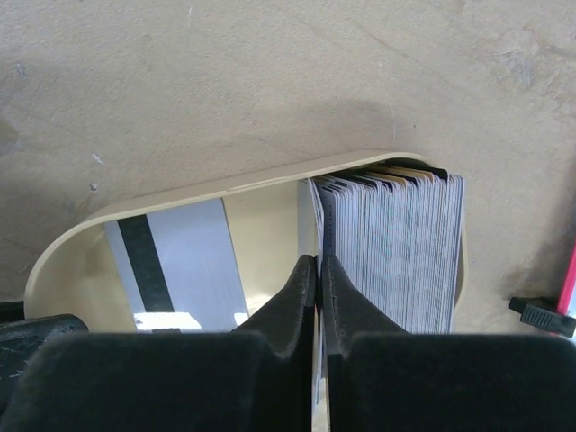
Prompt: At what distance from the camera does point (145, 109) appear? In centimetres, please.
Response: 18 cm.

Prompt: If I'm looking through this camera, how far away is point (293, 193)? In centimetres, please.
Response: 20 cm.

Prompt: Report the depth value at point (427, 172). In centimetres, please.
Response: 16 cm.

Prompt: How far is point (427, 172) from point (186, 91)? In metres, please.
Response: 0.12 m.

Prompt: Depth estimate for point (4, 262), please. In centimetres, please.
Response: 19 cm.

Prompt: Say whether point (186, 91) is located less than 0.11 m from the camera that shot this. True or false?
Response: False.

